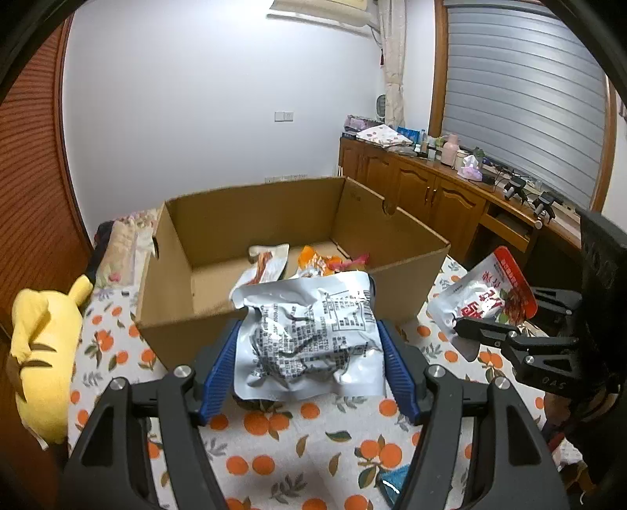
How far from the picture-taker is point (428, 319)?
31.2 cm

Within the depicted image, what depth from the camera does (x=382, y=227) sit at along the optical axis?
13.36 inches

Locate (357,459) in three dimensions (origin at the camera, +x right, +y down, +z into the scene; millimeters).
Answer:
(43, 184, 163)

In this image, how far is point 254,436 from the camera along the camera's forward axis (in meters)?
0.179

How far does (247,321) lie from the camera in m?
0.108

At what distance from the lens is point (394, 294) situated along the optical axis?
9.29 inches

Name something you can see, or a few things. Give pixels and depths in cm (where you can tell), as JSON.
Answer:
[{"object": "open cardboard box", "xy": [412, 290], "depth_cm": 25.0}, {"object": "yellow plush toy", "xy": [43, 337]}, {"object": "orange-print cloth", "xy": [274, 443], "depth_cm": 17.5}, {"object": "crumpled silver snack pouch", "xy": [310, 337], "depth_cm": 10.1}, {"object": "blue packet", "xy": [396, 483]}]

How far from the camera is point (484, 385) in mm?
65

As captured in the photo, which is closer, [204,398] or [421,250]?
[204,398]

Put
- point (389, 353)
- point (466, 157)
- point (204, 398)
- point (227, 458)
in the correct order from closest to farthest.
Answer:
point (204, 398)
point (389, 353)
point (227, 458)
point (466, 157)

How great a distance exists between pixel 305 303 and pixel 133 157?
2102 millimetres

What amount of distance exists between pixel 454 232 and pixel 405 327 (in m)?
1.293

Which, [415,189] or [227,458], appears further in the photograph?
[415,189]

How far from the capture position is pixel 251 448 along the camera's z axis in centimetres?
16.7

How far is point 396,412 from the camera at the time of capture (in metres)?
0.204

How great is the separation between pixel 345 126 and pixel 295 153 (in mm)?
574

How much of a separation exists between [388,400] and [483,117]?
6.356ft

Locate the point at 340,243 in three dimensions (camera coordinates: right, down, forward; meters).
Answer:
(0.053, -0.031, 0.437)
